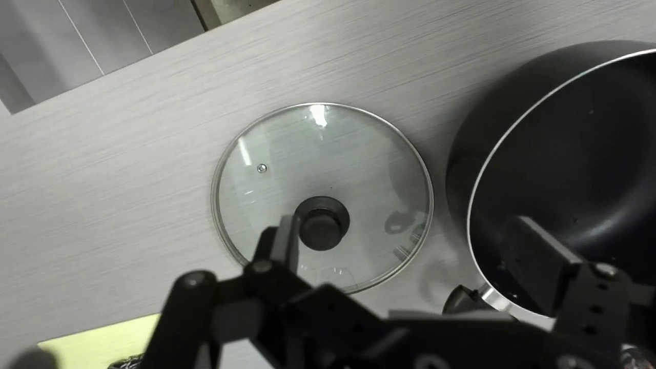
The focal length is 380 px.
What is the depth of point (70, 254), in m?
0.47
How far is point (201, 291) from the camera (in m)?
0.10
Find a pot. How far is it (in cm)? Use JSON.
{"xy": [574, 149], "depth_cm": 38.9}
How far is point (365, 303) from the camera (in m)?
0.49
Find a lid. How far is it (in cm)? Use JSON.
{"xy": [328, 159], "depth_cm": 40.2}
